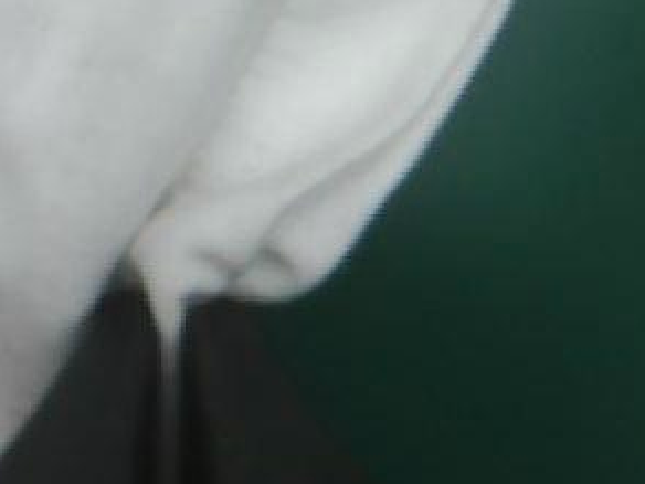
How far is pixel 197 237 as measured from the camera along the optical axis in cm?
10.5

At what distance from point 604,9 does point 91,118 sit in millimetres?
50

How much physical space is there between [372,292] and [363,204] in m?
0.010

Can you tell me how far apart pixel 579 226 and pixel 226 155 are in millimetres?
36

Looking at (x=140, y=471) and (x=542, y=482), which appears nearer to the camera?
(x=140, y=471)

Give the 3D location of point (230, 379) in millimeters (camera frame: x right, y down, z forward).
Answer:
(-8, 12, 98)

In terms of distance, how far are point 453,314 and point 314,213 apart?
19 millimetres

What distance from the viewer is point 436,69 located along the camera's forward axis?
10.5cm

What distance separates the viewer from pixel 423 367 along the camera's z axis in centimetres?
11.7

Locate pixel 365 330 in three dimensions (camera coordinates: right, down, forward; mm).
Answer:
(4, 9, 115)

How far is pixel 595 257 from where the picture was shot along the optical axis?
116 mm

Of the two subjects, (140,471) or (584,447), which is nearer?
(140,471)

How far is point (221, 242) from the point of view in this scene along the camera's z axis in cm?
10.5

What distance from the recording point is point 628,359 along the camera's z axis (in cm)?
12.0

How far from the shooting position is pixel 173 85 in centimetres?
10.1

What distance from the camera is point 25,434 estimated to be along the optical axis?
8.7cm

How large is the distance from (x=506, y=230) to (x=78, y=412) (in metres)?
0.047

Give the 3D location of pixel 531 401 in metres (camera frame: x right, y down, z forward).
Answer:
(0.021, 0.016, 0.120)

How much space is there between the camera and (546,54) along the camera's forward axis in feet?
0.353
